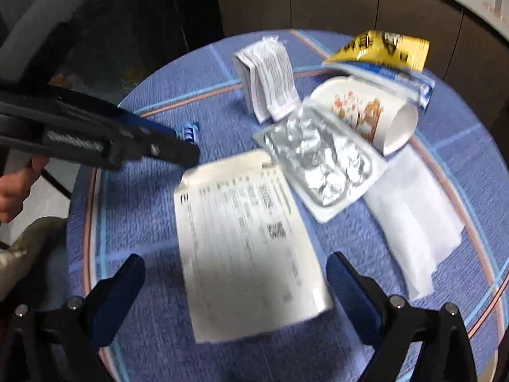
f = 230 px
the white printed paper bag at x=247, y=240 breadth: 8.8 cm
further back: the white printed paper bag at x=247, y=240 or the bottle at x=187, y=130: The bottle
